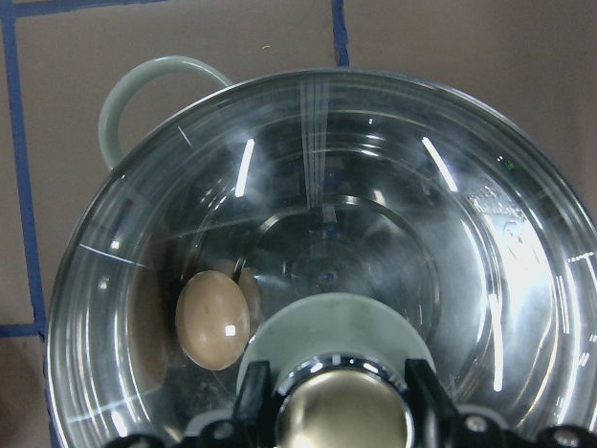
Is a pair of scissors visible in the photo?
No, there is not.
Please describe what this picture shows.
The picture shows a close view from above of a large, round, shiny item with a rounded knob at the gripper, a brown egg-shaped object and a pale green rounded shape within its outline, and a pale green loop beside it, all over a brownish surface with blue lines.
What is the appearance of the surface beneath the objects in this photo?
The surface is brownish and is divided by dark blue lines, resembling tiles.
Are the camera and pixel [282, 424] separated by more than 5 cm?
Yes.
